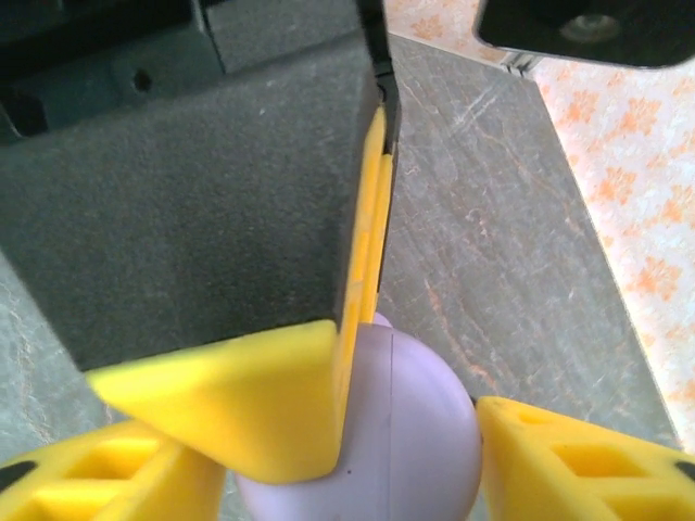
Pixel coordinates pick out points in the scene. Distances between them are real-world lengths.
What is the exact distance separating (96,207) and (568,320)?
0.532m

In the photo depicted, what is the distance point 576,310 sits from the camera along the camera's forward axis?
0.506 meters

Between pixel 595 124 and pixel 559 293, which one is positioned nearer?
pixel 559 293

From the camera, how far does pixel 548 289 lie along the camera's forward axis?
1.643 ft

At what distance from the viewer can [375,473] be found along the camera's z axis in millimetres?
82

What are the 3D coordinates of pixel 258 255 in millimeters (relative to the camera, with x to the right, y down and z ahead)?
(-11, 0, 52)

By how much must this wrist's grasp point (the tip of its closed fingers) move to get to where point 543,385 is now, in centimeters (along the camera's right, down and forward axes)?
(19.7, 9.8, 34.2)

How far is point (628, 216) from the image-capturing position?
583mm

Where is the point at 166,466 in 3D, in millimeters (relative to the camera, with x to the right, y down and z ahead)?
(-28, 32, 64)

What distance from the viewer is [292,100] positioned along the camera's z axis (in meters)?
0.047

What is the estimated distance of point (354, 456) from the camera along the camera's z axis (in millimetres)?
81

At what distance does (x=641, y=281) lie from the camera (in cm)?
56.2

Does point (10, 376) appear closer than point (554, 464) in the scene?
No

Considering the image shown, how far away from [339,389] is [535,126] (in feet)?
2.227

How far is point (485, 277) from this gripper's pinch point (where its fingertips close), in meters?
0.397

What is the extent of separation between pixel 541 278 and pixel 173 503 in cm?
50.4

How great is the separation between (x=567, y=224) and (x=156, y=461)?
60.6 centimetres

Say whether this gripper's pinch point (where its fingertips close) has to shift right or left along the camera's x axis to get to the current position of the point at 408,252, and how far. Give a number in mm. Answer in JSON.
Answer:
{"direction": "right", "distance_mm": 57}

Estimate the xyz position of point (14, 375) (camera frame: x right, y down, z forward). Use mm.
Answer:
(-205, 72, 256)

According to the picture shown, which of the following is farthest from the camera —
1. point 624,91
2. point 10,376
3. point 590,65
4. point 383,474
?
point 590,65

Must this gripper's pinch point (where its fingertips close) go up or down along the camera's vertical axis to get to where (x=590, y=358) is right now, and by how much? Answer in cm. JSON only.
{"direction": "down", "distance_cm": 8.1}

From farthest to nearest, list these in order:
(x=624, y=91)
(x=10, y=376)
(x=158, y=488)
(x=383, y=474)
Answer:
(x=624, y=91)
(x=10, y=376)
(x=383, y=474)
(x=158, y=488)

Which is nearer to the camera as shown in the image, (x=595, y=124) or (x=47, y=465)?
(x=47, y=465)

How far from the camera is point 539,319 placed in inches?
18.59

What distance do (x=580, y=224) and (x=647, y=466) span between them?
1.955ft

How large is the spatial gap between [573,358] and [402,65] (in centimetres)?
41.7

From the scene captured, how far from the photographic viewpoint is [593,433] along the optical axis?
72 mm
